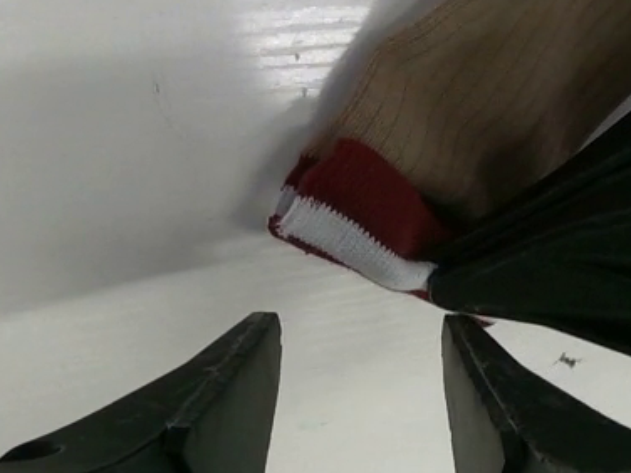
Q: Horizontal direction for moving the sock to the red-white striped cuff? (left/right)
A: Left
Q: In the image, to move the sock to the red-white striped cuff, is the direction down or up?
A: Down
